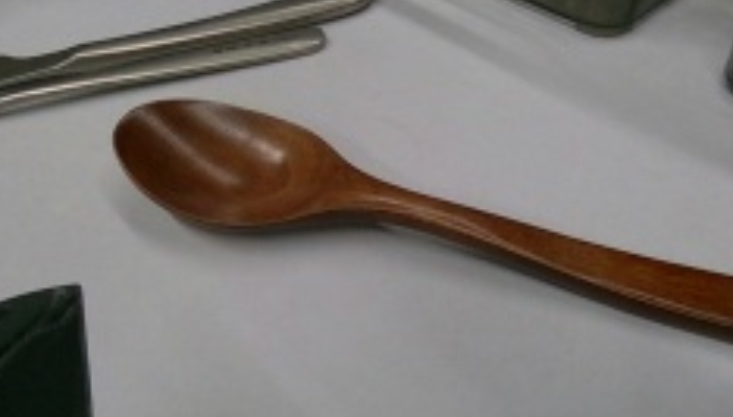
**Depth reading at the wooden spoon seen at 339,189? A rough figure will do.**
17 cm

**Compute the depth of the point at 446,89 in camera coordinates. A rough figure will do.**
21 cm

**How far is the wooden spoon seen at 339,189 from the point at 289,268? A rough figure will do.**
2 cm

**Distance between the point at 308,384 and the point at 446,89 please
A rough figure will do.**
11 cm

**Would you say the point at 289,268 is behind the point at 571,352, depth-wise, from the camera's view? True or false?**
true

